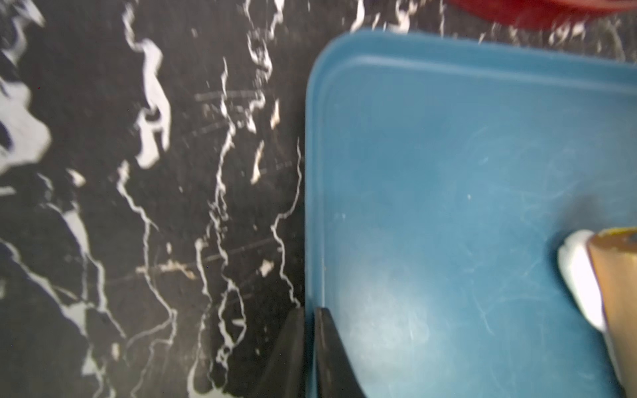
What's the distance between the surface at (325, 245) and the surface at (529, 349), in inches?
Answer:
4.6
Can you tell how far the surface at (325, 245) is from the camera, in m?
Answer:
0.105
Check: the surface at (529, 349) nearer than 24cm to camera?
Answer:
yes
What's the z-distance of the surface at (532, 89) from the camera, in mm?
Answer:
130
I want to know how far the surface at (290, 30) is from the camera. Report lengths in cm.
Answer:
11.2
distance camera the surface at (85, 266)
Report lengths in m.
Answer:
0.090
